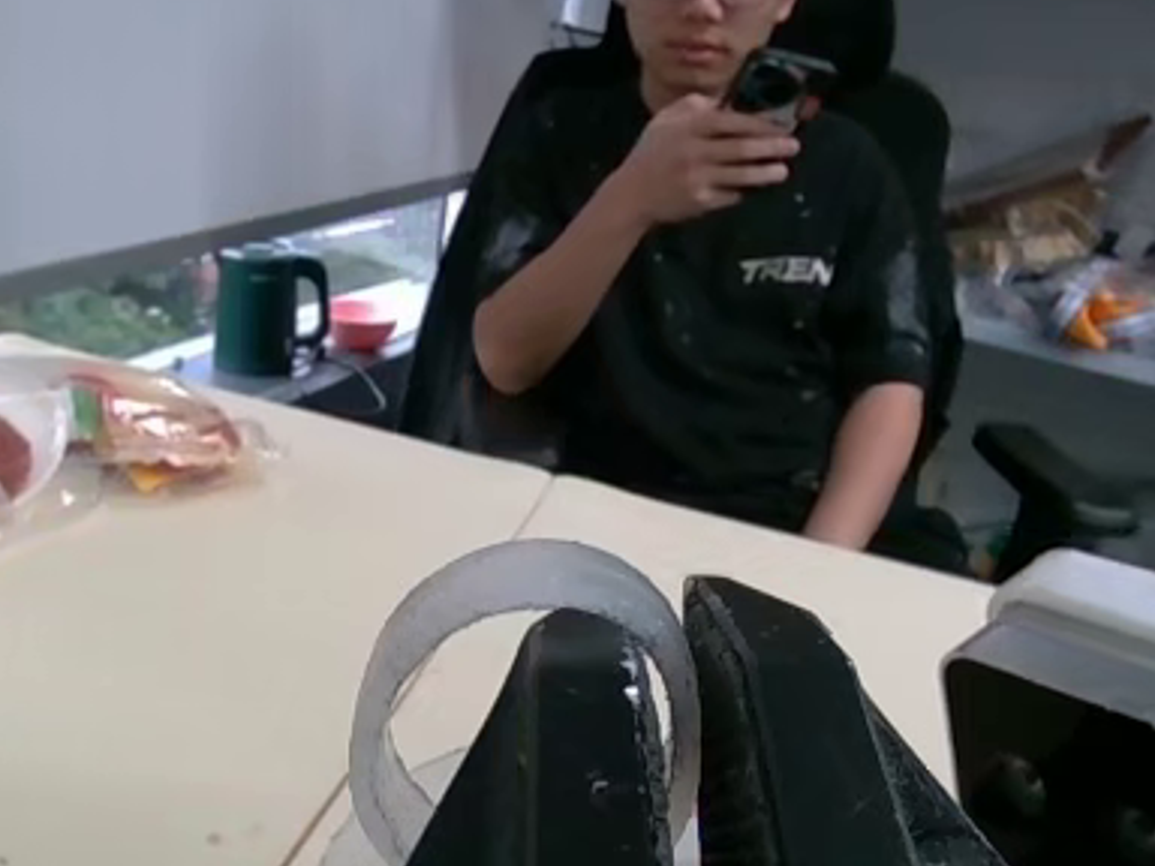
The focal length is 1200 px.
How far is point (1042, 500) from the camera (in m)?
1.151
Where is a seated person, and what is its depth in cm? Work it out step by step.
Pixel: (708, 260)
Edges: (508, 98), (906, 204)
Size in the image = √((906 − 508)² + (204 − 98)²) = 412 px
Real size ≈ 38.3 cm
Depth = focal length × real size ÷ size in the image = 1200 × 38.3 ÷ 412 = 111.6 cm
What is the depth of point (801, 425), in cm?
111.9
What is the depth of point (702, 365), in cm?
109.2
